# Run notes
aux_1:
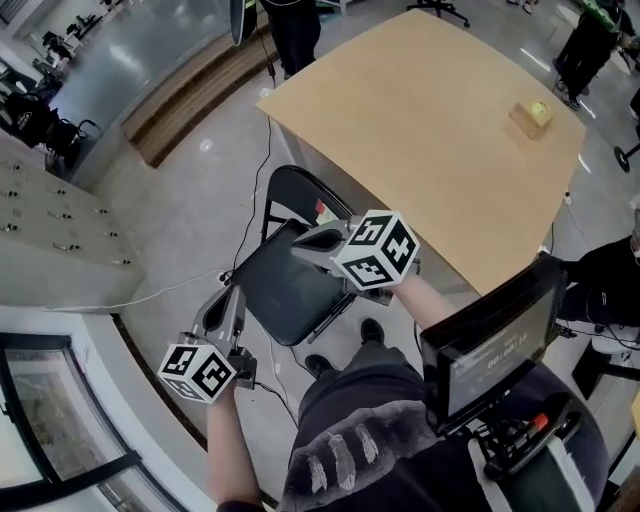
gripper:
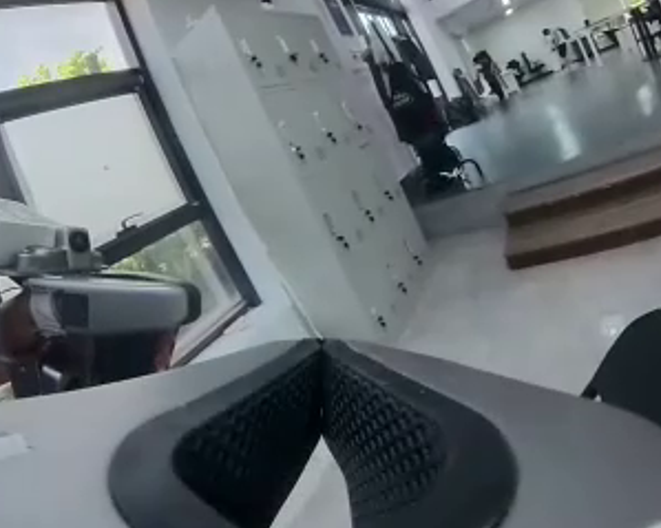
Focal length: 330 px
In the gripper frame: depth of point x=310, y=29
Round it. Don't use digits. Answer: one hundred seventy-two centimetres
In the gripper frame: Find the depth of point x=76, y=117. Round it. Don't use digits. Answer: one hundred thirty-eight centimetres
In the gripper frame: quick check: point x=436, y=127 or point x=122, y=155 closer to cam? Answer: point x=122, y=155
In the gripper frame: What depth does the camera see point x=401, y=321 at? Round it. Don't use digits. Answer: one hundred eighty-one centimetres
